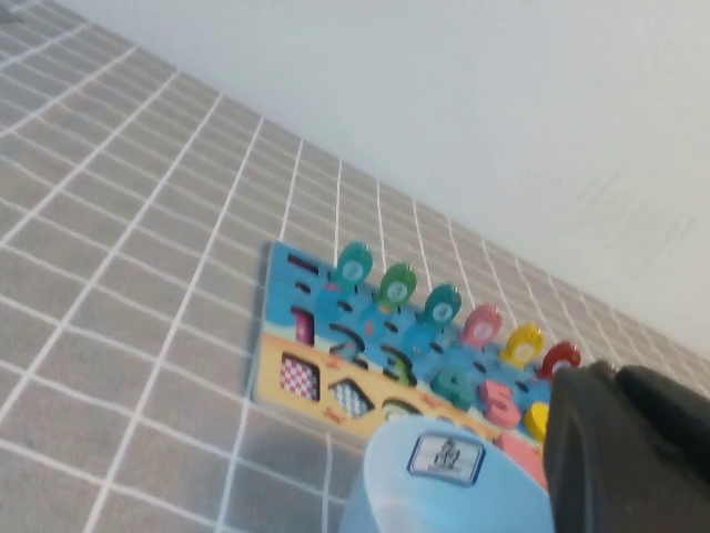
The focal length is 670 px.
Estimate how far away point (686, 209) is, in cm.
79.9
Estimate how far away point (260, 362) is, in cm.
36.7
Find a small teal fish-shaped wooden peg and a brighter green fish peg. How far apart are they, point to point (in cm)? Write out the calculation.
Small teal fish-shaped wooden peg: pixel (353, 267), depth ~ 48.7 cm
Brighter green fish peg: pixel (397, 285), depth ~ 49.4 cm
Offset in the image plane ~ 3.5 cm
Depth offset = 49.4 - 48.7 = 0.7 cm
Straight-line distance = sqrt(offset in the image plane**2 + depth offset**2) = sqrt(3.5**2 + 0.7**2) = 3.6 cm
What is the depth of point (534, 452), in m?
0.43
